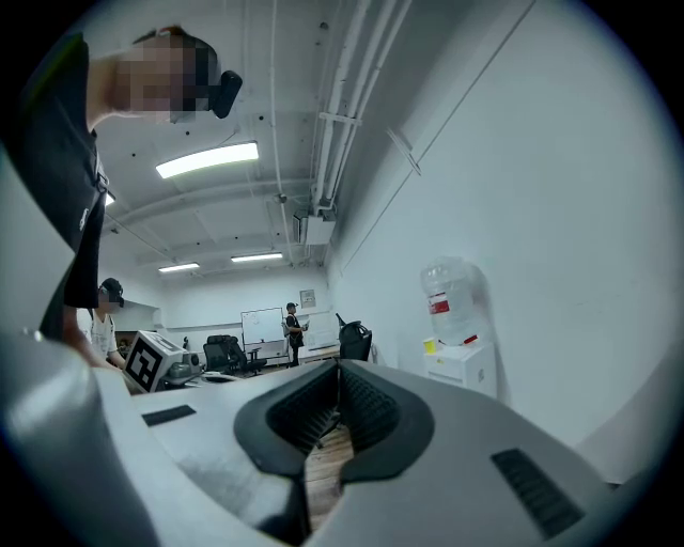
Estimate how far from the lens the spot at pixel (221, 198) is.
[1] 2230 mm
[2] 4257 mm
[1]
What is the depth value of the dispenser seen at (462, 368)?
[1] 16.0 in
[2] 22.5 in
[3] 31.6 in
[2]
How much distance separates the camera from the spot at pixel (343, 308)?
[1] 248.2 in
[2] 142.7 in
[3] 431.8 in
[2]
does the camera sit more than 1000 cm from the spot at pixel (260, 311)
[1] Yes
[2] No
[2]
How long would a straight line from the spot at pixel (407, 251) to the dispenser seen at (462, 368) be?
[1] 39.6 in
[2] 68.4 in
[1]
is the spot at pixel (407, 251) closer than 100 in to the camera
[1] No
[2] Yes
[2]
